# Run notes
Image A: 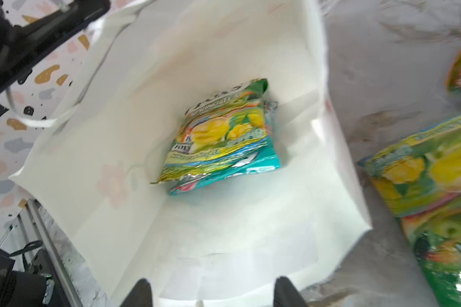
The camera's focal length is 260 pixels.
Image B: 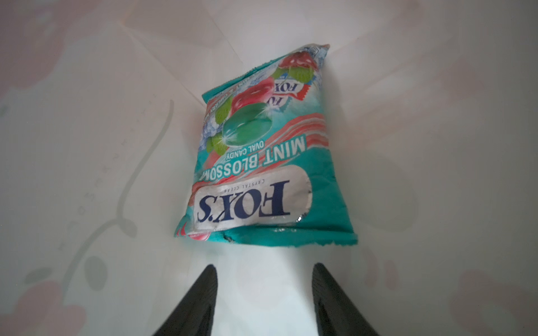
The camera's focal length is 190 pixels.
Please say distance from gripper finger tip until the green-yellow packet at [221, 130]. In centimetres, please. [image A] Roughly 20.5 centimetres.
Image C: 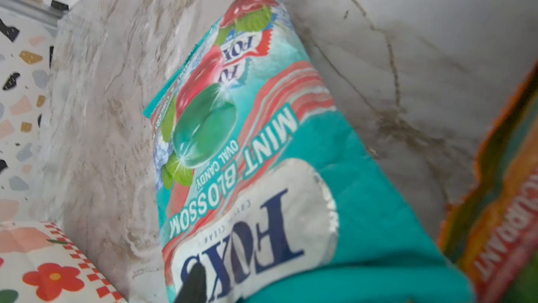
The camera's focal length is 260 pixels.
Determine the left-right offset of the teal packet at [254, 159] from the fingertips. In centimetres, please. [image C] For the teal packet at [254, 159]: 0.7 centimetres to the right.
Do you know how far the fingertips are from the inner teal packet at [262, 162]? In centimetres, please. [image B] I'd put it at 7.2 centimetres.
